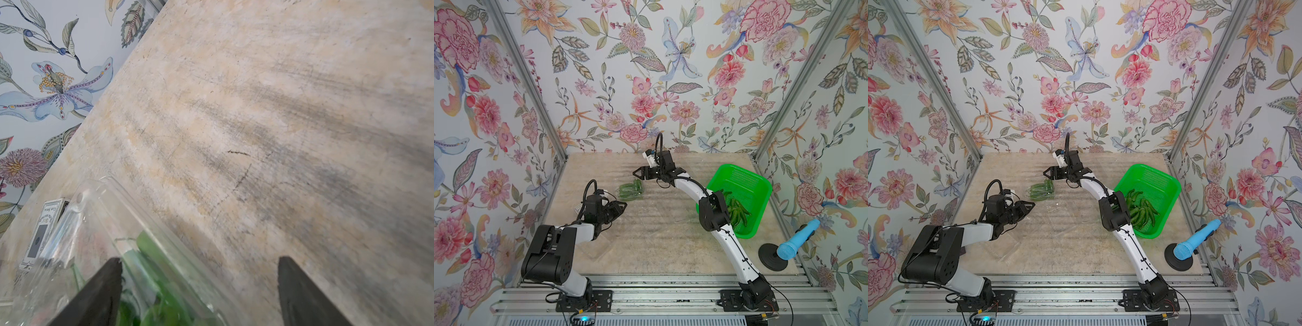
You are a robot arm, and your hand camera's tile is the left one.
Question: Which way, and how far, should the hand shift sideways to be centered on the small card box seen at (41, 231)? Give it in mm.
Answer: left by 229

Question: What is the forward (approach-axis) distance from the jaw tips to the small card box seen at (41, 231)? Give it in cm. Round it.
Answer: 17

